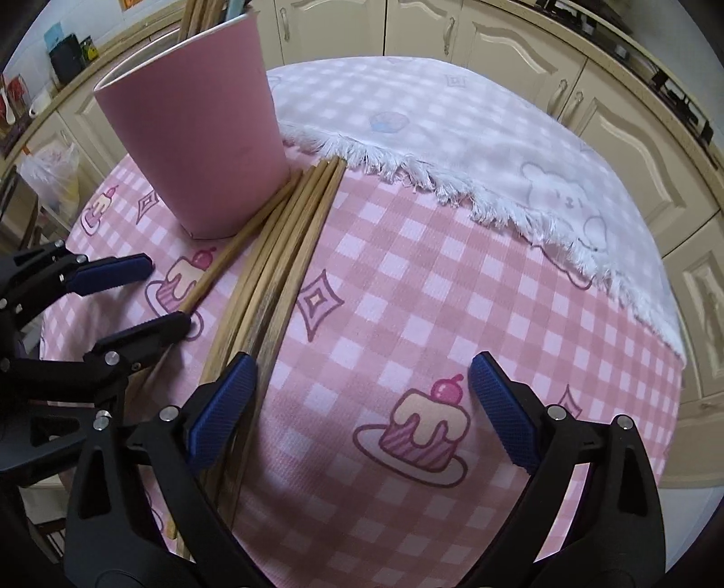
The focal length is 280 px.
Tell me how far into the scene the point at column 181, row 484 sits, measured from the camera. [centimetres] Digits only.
3.9
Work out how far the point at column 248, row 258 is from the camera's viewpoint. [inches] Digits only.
5.4
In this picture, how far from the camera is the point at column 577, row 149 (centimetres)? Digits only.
18.7
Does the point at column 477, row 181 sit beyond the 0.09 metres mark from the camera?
Yes
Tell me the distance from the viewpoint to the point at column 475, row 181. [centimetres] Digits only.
15.7
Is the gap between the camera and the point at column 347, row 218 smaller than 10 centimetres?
No
